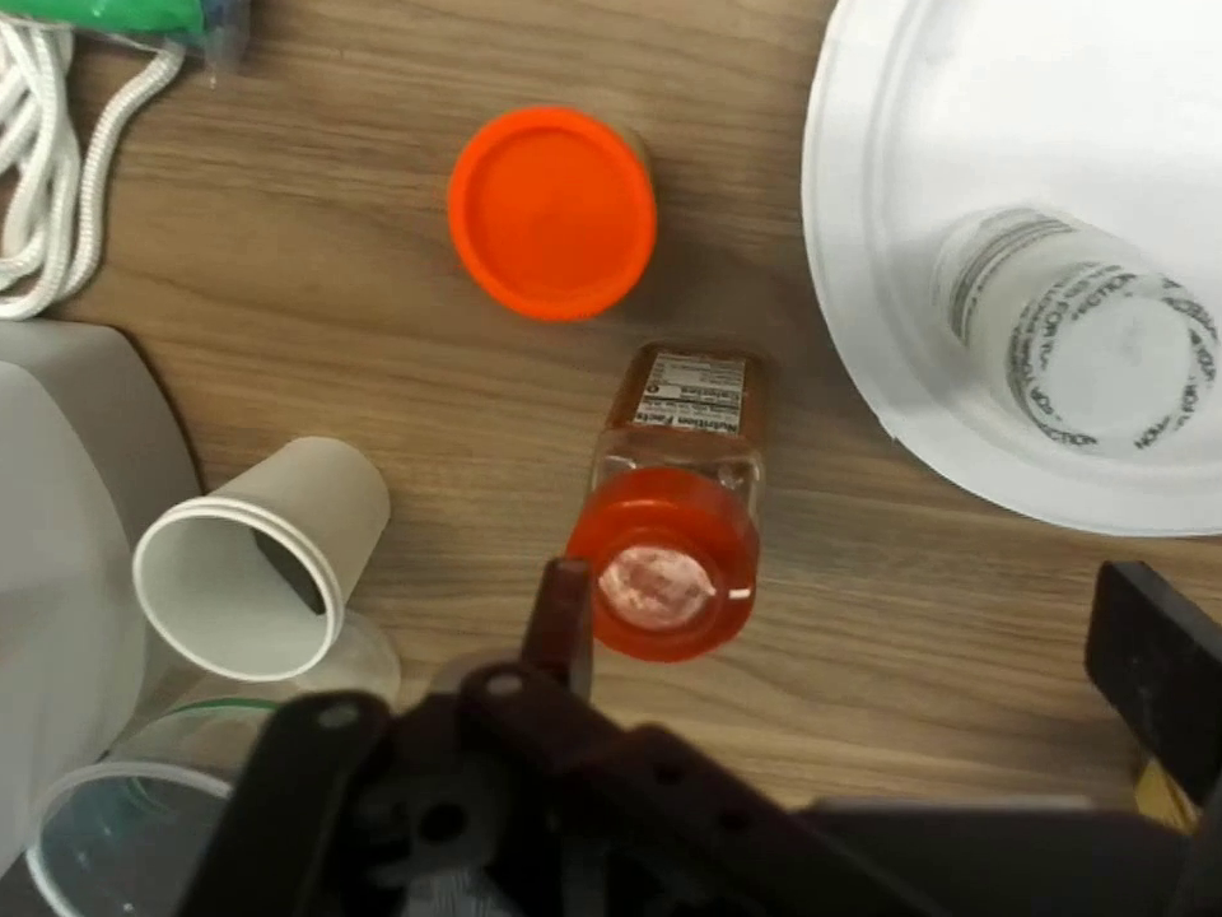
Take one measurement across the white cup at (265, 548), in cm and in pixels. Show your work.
Physical size ≈ 5.8 cm
Opposite edges: (229, 483), (324, 655)
Size in pixels = √((324 − 229)² + (655 − 483)²) = 196 px
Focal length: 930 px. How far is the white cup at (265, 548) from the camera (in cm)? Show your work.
Distance from the camera = focal length × physical size / size in pixels = 930 × 5.8 / 196 = 27.5 cm
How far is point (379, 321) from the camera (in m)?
0.300
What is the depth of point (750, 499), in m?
0.218
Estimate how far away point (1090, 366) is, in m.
0.195
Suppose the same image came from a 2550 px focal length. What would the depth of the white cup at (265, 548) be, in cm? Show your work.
Distance from the camera = focal length × physical size / size in pixels = 2550 × 5.8 / 196 = 75.5 cm
